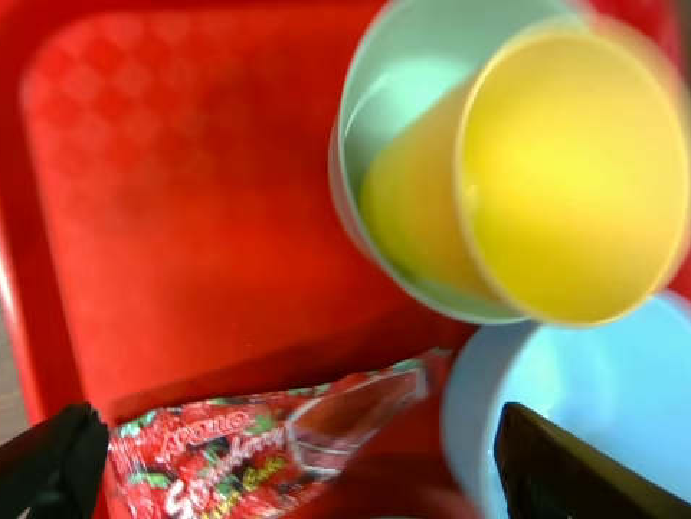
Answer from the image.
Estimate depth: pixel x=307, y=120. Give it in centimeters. Approx. 18.9 cm.
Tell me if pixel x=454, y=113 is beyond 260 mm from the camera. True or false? False.
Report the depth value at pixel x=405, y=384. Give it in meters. Approx. 0.203 m.
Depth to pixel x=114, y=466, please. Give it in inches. Approx. 6.6 in.
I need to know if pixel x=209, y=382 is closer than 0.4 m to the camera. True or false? True.
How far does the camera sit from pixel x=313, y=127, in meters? Approx. 0.190 m.
